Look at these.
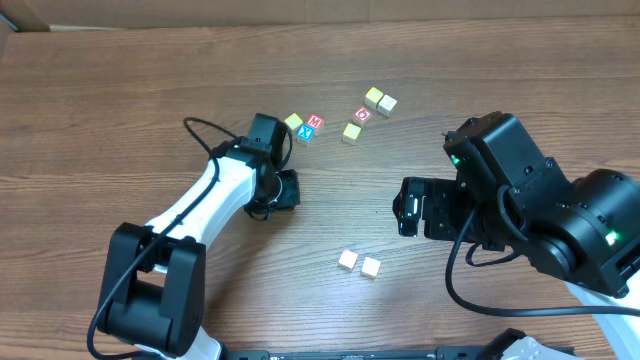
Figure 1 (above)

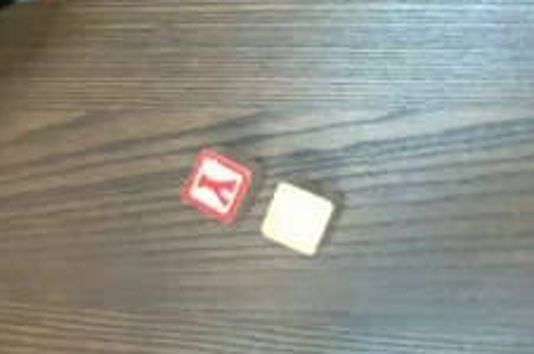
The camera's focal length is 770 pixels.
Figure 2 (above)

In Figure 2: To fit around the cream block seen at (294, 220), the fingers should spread 3.2 cm.
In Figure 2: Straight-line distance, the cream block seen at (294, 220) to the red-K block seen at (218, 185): 4.4 cm.
